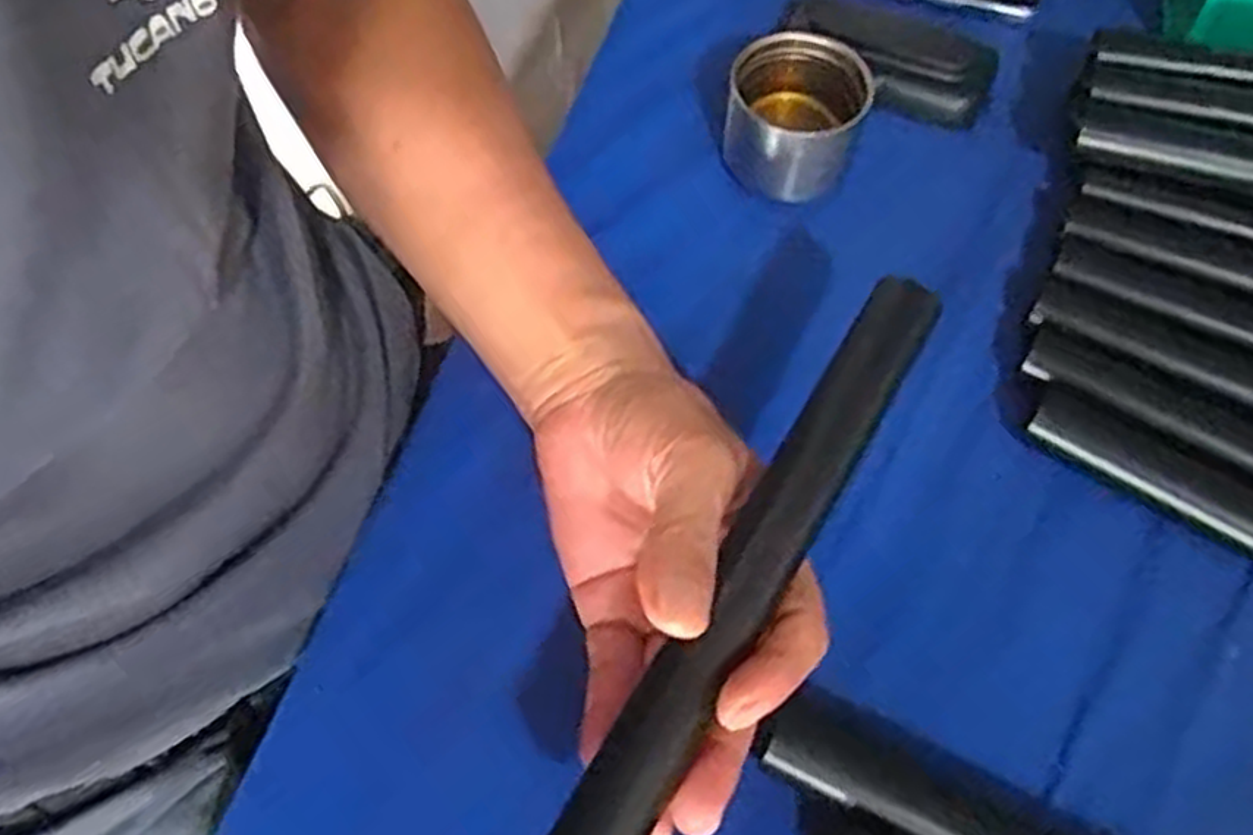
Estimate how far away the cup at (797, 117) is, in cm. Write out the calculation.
Edges: (797, 31), (797, 204)
True size: about 7.9 cm
Apparent size = 204 - 31 = 173 px
Focal length: about 970 px
Depth = focal length * true size / apparent size = 970 * 7.9 / 173 = 44.3 cm
